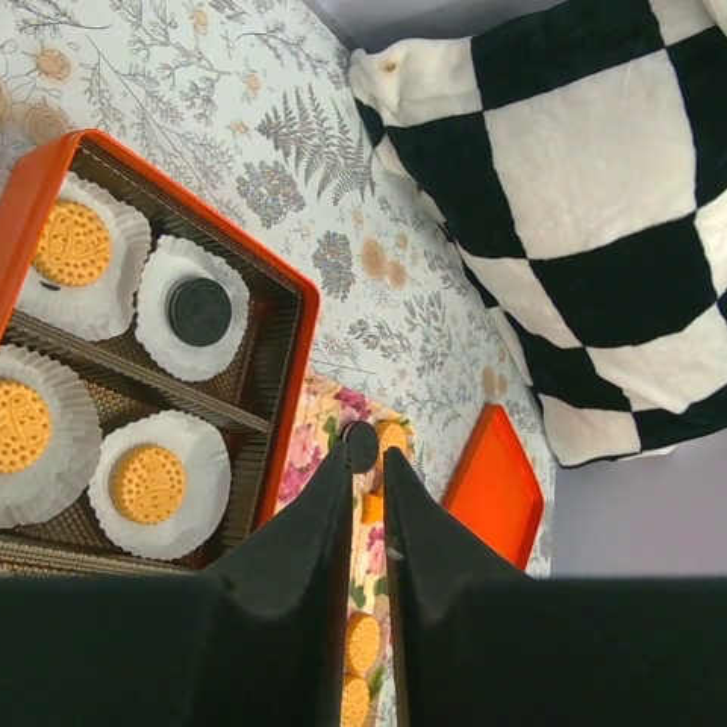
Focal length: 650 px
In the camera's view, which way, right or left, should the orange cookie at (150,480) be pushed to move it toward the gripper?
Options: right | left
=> right
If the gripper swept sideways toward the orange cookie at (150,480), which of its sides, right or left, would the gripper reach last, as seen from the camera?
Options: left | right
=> left
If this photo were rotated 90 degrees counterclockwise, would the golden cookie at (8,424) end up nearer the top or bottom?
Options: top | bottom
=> bottom
